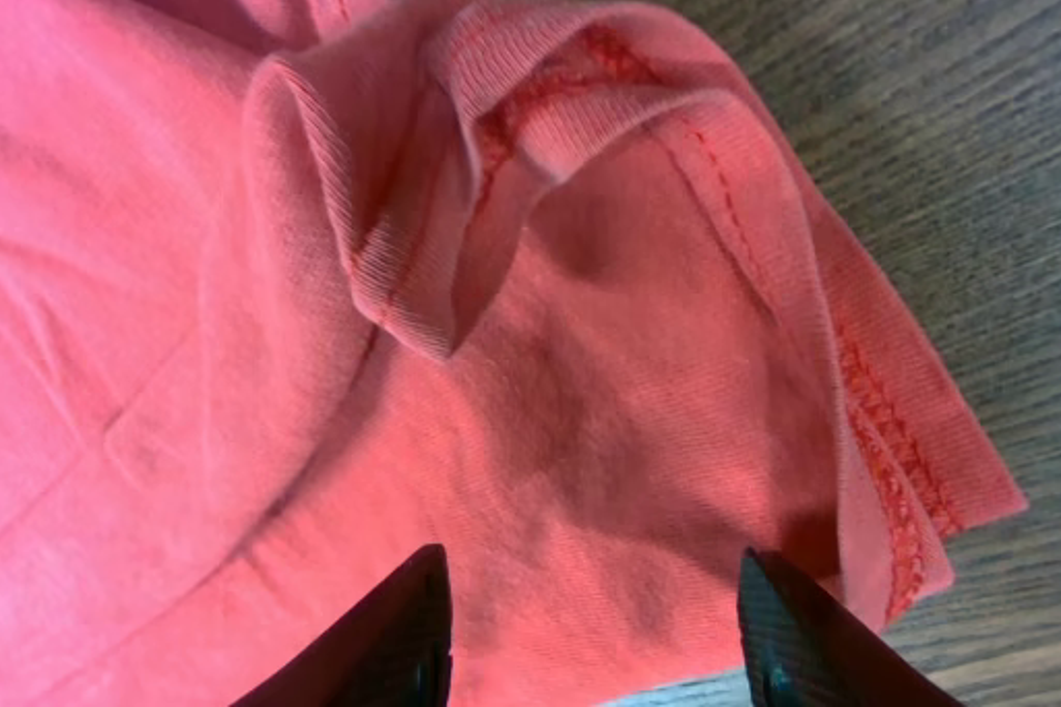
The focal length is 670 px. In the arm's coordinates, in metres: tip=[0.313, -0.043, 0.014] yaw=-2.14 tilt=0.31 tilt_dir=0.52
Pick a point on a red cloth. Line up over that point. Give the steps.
Red cloth: pixel (416, 273)
Spot straight below the gripper: (645, 499)
Error right in the picture: about -0.029 m
Error up in the picture: about 0.042 m
Picture right, in the arm's axes = (cos(yaw), sin(yaw)) = (cos(-2.14), sin(-2.14)) = (-0.539, -0.842)
Picture up, in the arm's axes = (-sin(yaw), cos(yaw)) = (0.842, -0.539)
Move = error right * picture right + error up * picture up = -0.029 * (-0.539, -0.842) + 0.042 * (0.842, -0.539) = (0.051, 0.002) m
Target = tip + move = (0.313, -0.043) + (0.051, 0.002) = (0.364, -0.041) m
Distance to move = sqrt(0.051^2 + 0.002^2) = 0.051 m
Already lined up (within 0.02 m)? 0.051 >= 0.02, so no
